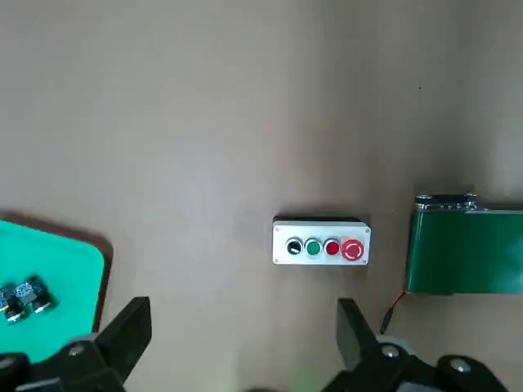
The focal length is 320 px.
The breadth of the white control box seen at (304, 242) is about 2.9 inches.
The breadth of the red button seen at (353, 248) is about 1.5 inches.
The estimate for the length of the white control box seen at (304, 242) is 6.7 inches.
The real-world distance between the red button seen at (353, 248) and the white control box seen at (304, 242) is approximately 3.3 inches.
The distance between the lens and the white control box seen at (304, 242) is 21.9 inches.
